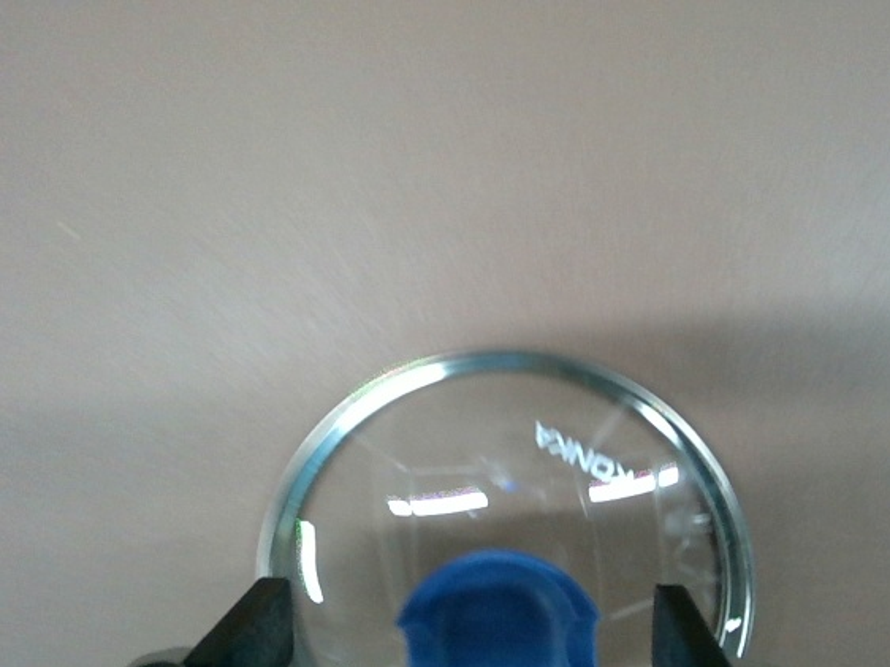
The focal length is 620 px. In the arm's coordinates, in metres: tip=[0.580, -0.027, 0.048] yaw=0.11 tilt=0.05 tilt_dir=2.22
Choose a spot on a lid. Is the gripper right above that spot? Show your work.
Lid: pixel (540, 455)
Where the gripper would land: (473, 618)
Error right in the image ≈ 0.020 m
Error up in the image ≈ 0.035 m
Image right, in the arm's axes = (cos(yaw), sin(yaw)) = (cos(0.11), sin(0.11)) = (0.994, 0.110)
Image up, in the arm's axes = (-sin(yaw), cos(yaw)) = (-0.110, 0.994)
Move = error right * image right + error up * image up = 0.020 * (0.994, 0.110) + 0.035 * (-0.110, 0.994) = (0.016, 0.037) m
Goal = tip + move = (0.580, -0.027) + (0.016, 0.037) = (0.596, 0.010) m
Length of the move = sqrt(0.016^2 + 0.037^2) = 0.040 m
Lined up (within 0.02 m)? 0.040 >= 0.02, so no
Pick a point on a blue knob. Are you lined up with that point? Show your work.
Blue knob: pixel (498, 626)
Where the gripper would land: (473, 618)
Error right in the image ≈ 0.007 m
Error up in the image ≈ -0.002 m
Image right, in the arm's axes = (cos(yaw), sin(yaw)) = (cos(0.11), sin(0.11)) = (0.994, 0.110)
Image up, in the arm's axes = (-sin(yaw), cos(yaw)) = (-0.110, 0.994)
Move = error right * image right + error up * image up = 0.007 * (0.994, 0.110) + (-0.002) * (-0.110, 0.994) = (0.007, -0.001) m
Goal = tip + move = (0.580, -0.027) + (0.007, -0.001) = (0.587, -0.028) m
Length of the move = sqrt(0.007^2 + (-0.001)^2) = 0.007 m
Lined up (within 0.02 m)? 0.007 < 0.02, so yes
